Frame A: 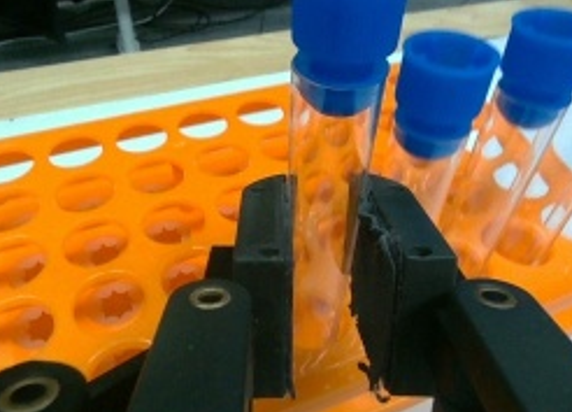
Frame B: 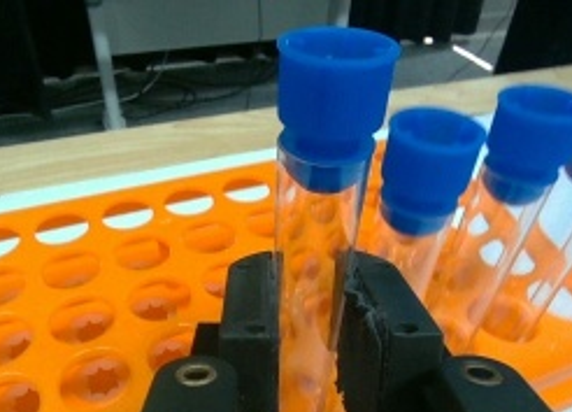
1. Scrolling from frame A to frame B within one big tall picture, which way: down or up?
up
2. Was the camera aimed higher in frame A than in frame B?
no
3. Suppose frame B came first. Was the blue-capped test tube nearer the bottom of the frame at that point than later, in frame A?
yes
